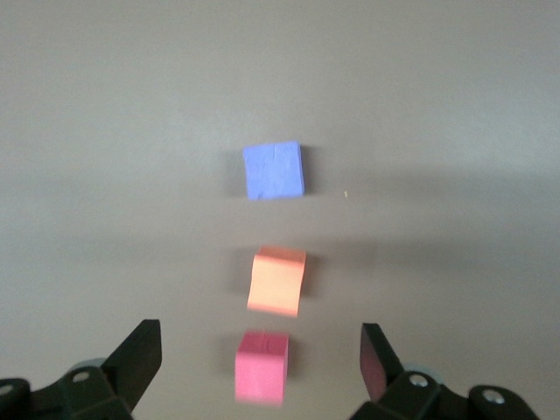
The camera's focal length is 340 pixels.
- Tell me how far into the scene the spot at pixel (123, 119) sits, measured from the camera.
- 437 millimeters
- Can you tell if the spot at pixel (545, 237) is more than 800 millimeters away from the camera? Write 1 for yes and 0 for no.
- 0
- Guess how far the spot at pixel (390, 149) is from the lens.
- 409 millimeters
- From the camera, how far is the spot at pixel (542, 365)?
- 429 millimeters
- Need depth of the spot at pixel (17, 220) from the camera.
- 475 millimeters
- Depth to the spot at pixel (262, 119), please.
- 419 millimeters
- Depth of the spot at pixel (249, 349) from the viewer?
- 427 millimeters
